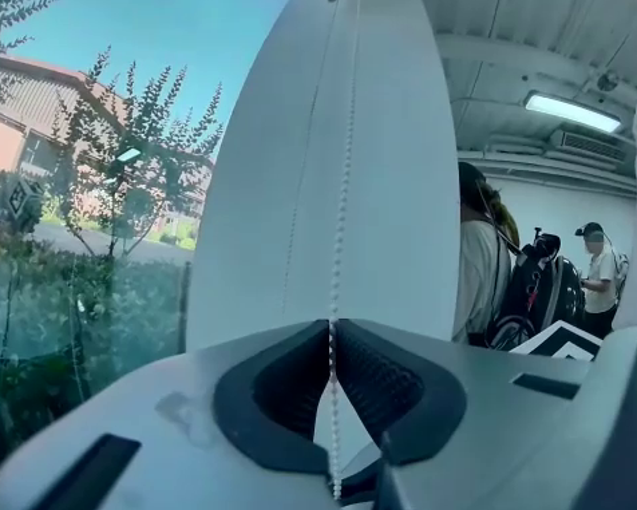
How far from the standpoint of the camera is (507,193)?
212.2 cm

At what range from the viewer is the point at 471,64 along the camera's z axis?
3.331ft

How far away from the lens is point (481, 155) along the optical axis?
186.7 cm

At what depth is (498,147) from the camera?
1785 mm

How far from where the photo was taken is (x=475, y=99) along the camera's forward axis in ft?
4.581
